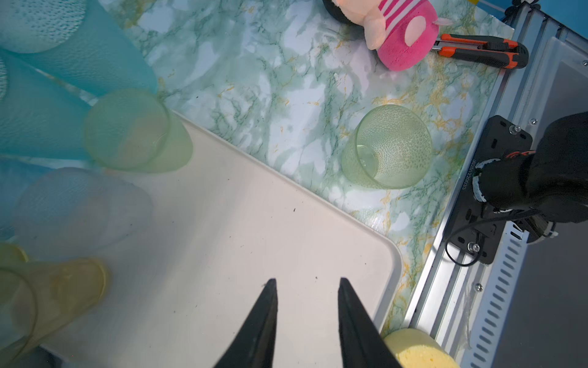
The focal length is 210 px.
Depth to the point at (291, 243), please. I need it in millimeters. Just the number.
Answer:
264
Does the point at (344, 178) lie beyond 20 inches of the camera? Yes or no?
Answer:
no
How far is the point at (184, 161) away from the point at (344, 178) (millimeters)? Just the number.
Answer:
205
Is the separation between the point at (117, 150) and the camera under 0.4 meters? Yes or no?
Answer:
yes
